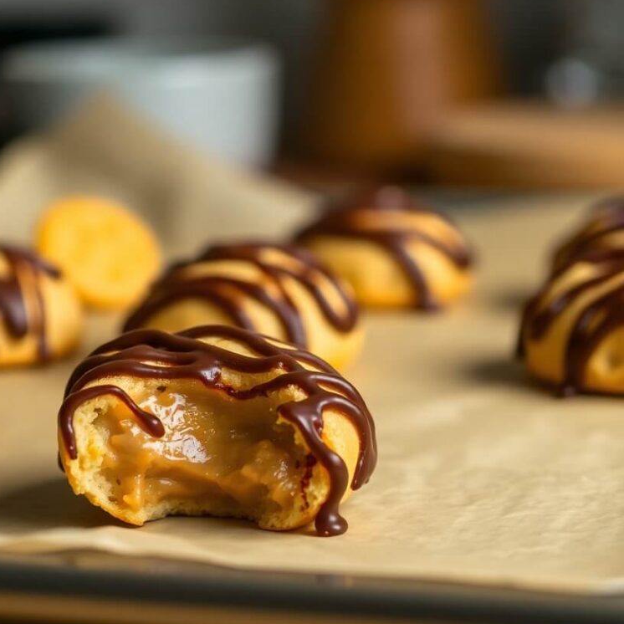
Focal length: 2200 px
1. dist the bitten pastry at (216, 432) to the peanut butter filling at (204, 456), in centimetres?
around 0.4 centimetres
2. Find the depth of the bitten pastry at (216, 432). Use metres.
around 0.338 metres
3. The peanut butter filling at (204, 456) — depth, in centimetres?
around 33.7 centimetres
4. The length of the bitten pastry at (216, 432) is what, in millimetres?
around 48 millimetres
